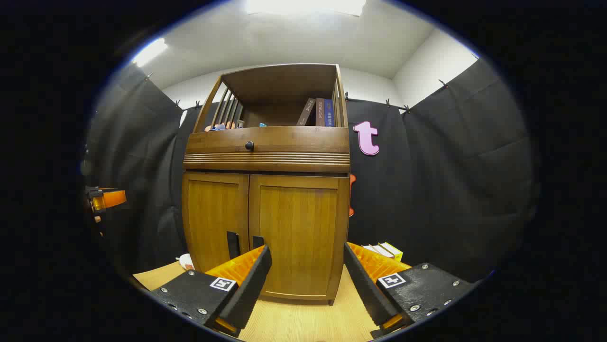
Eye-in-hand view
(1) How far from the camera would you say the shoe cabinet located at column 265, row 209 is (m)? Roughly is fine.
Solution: Around 0.41 meters
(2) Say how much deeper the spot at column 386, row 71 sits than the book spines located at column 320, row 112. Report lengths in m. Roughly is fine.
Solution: Around 1.15 meters
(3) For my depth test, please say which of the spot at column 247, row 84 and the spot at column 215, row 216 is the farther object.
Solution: The spot at column 247, row 84
